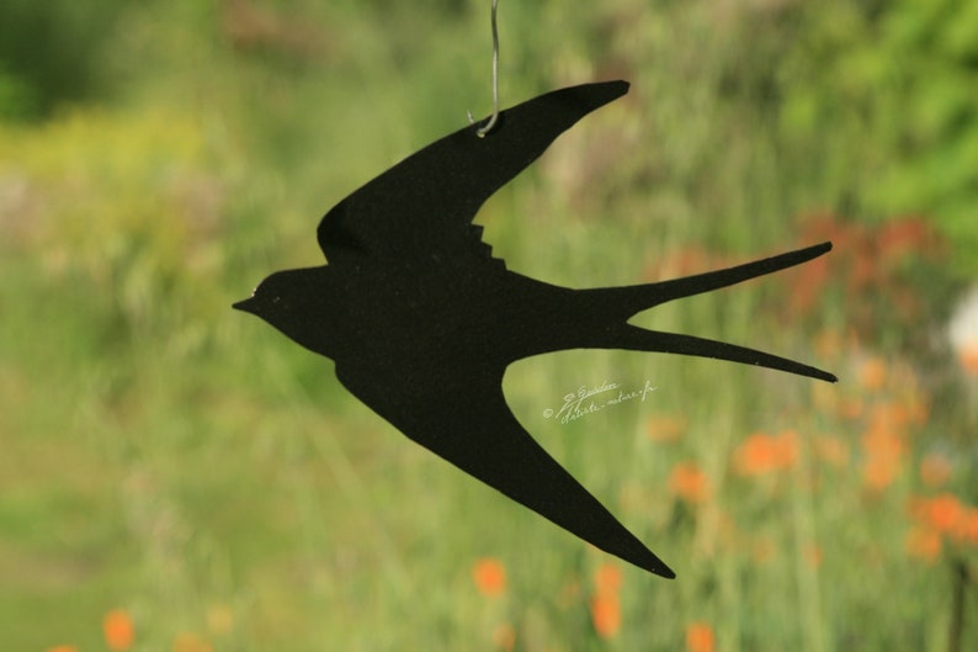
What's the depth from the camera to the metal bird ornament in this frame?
Approx. 67.7 centimetres
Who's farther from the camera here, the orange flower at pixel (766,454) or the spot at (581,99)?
The orange flower at pixel (766,454)
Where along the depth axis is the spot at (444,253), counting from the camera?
Approx. 67.6 centimetres
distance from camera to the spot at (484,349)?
Approx. 67.5 centimetres
